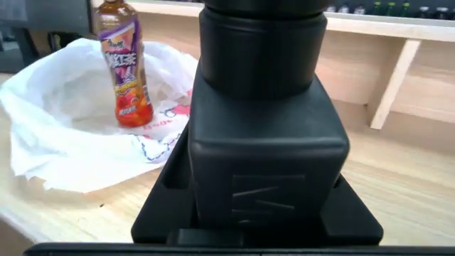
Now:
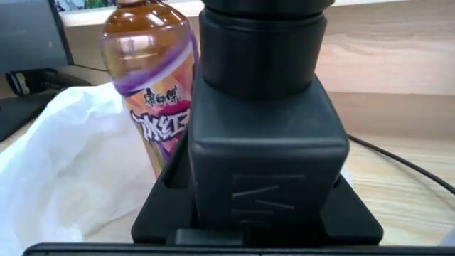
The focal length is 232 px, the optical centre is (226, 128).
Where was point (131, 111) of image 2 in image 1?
[103, 50]
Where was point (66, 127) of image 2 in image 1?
[75, 58]
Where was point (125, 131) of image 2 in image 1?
[107, 70]
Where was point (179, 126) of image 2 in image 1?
[125, 62]
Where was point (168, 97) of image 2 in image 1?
[119, 46]
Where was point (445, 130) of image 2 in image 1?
hidden
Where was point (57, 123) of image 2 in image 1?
[71, 55]
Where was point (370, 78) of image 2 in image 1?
hidden
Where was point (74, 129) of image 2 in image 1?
[79, 61]
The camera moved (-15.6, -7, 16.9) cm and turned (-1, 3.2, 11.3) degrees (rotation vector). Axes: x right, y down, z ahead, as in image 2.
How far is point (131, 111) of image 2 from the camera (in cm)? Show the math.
In image 1: (103, 50)
Lens distortion: small
With the camera's turn undone = (103, 50) rotated by (1, -3.2, -11.3) degrees = (71, 71)
Shift in x = 71 − 131 = -60 px
Pixels from centre = 71 − 226 = -155 px
Depth = (focal length × move right − pixels from centre × move ahead) / shift = (232 × (-15.6) − (-155) × 16.9) / (-60) = (-3619.2 − (-2619.5)) / (-60) = -999.7 / (-60) = 16.7 cm
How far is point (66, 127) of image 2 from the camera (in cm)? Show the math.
In image 1: (75, 58)
Lens distortion: small
With the camera's turn undone = (75, 58) rotated by (1, -3.2, -11.3) degrees = (43, 84)
Shift in y = 84 − 127 = -43 px
Pixels from centre = 84 − 128 = -44 px
Depth = (focal length × move down − pixels from centre × move ahead) / shift = (232 × (-7) − (-44) × 16.9) / (-43) = (-1624 − (-743.6)) / (-43) = -880.4 / (-43) = 20.5 cm
